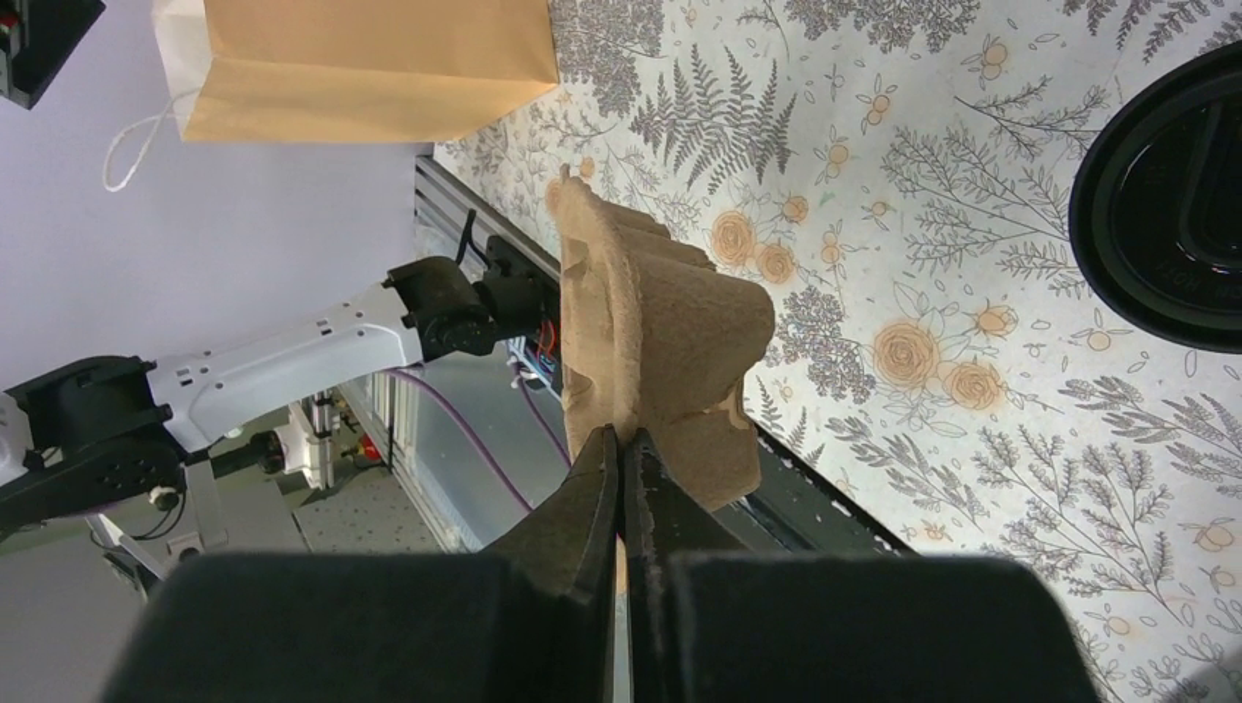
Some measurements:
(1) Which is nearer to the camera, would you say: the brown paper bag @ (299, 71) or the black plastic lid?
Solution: The black plastic lid
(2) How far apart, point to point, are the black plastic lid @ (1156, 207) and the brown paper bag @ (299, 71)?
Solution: 49.1 centimeters
